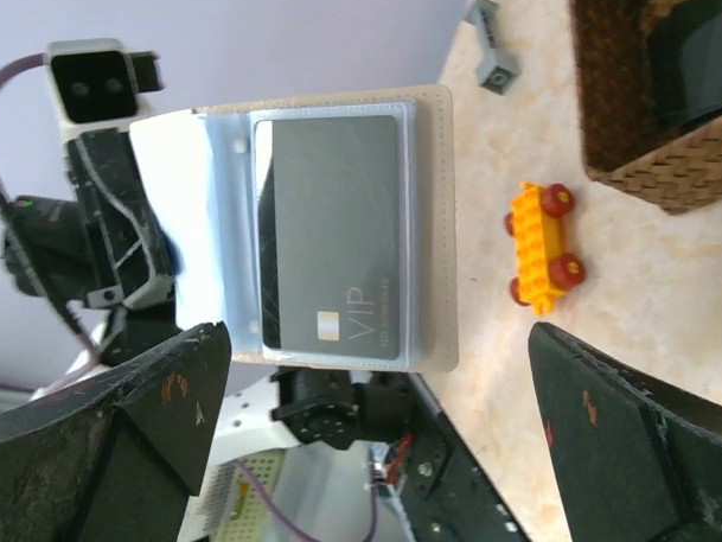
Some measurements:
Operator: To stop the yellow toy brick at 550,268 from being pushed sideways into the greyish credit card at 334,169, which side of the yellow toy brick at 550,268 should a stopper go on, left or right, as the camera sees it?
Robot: left
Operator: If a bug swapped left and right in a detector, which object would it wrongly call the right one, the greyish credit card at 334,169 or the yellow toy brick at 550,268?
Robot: the greyish credit card
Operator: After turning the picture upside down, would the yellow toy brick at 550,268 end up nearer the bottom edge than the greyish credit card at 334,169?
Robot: no
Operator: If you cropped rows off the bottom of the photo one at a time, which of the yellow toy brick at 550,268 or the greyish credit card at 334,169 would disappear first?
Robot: the yellow toy brick
